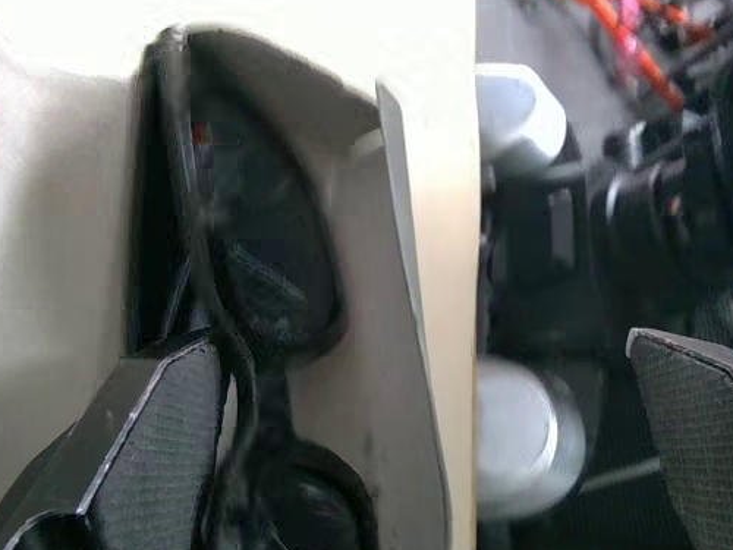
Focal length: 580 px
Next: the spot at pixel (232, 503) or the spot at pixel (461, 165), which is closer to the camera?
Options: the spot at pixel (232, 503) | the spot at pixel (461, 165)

the spot at pixel (232, 503)

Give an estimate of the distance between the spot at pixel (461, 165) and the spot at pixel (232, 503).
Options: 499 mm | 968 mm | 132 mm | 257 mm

132 mm

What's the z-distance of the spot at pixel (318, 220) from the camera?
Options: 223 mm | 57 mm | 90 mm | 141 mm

141 mm

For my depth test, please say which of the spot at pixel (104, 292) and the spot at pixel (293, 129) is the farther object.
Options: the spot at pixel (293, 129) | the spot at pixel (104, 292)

the spot at pixel (293, 129)

